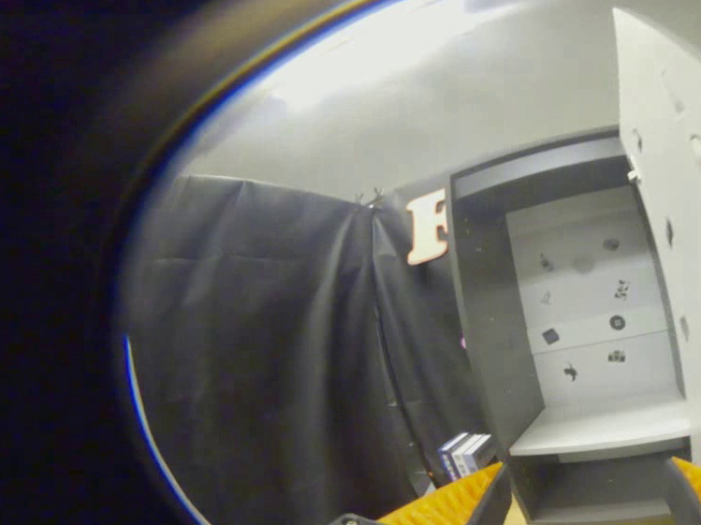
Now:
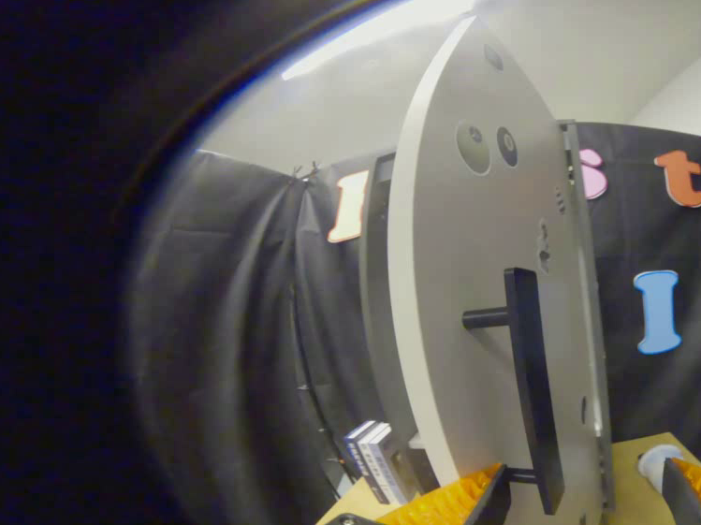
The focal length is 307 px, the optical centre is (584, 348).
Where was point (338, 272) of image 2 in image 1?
[422, 292]
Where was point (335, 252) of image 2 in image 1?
[417, 273]
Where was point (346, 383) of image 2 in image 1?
[438, 398]
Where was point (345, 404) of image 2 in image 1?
[437, 418]
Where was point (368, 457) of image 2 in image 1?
[461, 467]
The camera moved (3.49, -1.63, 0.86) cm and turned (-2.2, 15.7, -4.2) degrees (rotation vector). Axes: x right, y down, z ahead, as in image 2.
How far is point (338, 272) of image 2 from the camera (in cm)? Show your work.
In image 1: (422, 292)
Lens distortion: too large to triangulate
Depth ≈ 71.8 cm
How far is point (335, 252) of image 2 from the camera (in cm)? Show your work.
In image 1: (417, 273)
Lens distortion: too large to triangulate
Depth ≈ 70.2 cm
